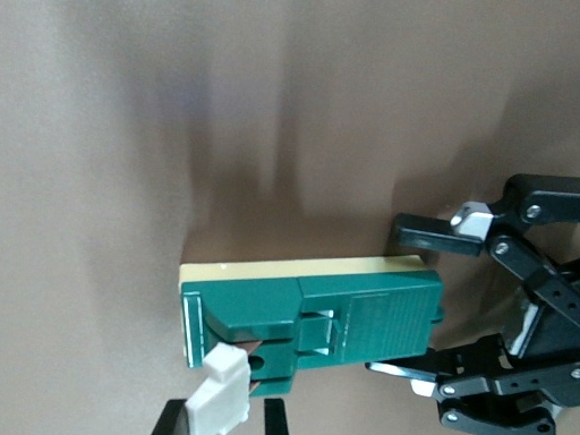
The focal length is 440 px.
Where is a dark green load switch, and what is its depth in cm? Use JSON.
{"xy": [361, 314], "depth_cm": 19.5}
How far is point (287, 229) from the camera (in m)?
0.20
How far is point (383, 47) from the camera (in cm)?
17.1
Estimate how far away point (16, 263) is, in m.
0.19
